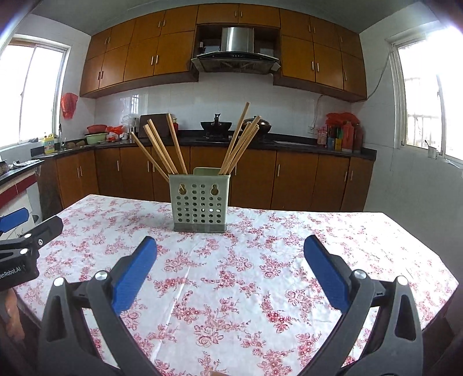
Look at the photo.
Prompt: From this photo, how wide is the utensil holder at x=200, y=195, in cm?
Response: 12.8 centimeters

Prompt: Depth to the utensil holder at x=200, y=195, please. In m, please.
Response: 0.383 meters

